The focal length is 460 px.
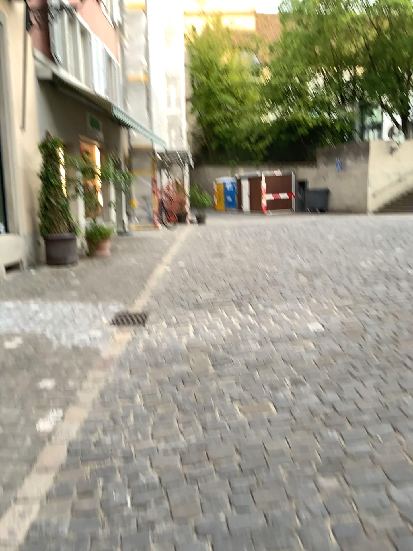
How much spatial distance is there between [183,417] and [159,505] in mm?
770

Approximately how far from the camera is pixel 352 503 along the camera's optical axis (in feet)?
6.63

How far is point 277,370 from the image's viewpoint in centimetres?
342

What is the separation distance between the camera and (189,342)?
4156mm

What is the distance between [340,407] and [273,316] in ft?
6.42

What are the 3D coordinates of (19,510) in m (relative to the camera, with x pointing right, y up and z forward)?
(-0.87, -1.09, 2.12)

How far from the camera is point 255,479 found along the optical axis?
222cm

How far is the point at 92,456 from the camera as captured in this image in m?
2.51

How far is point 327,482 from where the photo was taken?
2168 mm

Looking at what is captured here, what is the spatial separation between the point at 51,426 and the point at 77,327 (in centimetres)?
180

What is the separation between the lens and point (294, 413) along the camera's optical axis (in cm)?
279

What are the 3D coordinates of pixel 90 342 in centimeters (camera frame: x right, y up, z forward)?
(-107, -62, 418)

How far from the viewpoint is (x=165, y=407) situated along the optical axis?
299 centimetres

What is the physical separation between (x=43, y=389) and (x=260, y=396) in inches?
60.7

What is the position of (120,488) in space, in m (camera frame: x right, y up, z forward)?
(-0.42, -1.05, 2.24)

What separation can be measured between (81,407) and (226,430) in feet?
3.36

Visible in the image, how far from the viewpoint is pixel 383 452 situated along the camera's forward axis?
2.35 metres
